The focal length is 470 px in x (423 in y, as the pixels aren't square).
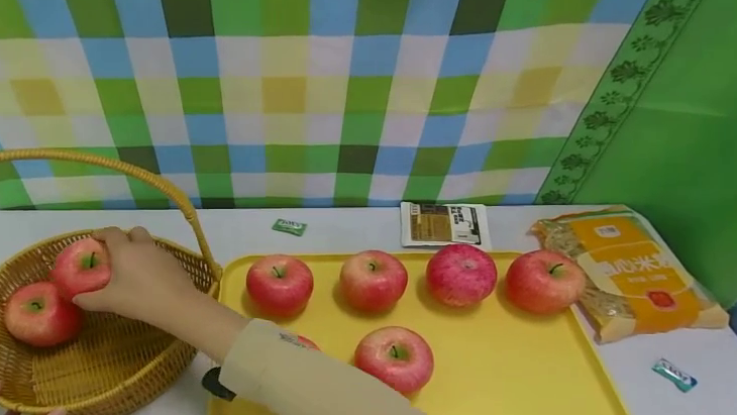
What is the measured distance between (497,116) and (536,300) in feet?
0.869

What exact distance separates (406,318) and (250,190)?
31.5 centimetres

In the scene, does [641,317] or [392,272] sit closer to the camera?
[392,272]

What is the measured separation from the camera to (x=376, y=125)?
0.653 metres

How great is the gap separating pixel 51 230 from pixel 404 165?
61.1cm

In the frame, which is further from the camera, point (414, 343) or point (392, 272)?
point (392, 272)

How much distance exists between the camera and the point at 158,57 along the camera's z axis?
1.807ft

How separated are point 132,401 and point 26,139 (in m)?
0.437

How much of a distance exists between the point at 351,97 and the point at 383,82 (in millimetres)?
41

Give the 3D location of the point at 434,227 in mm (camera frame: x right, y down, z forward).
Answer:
(90, 33, 705)

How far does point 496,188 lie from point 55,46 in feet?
2.063

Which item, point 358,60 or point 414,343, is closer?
point 414,343

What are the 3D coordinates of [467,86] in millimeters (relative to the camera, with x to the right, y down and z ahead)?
(112, -157, 629)

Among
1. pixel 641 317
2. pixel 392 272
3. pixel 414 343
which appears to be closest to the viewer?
pixel 414 343

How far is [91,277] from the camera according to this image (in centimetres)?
42.1

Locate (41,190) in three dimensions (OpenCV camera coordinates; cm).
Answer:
(-48.5, -3.3, 64.0)

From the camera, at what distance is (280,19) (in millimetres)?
536

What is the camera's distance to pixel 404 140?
2.190 feet

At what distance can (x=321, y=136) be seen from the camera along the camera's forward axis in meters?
0.648

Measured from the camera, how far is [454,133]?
2.214 ft

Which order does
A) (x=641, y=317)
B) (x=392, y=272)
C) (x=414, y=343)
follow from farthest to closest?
1. (x=641, y=317)
2. (x=392, y=272)
3. (x=414, y=343)

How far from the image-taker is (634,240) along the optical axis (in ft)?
2.268

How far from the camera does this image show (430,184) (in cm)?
74.3
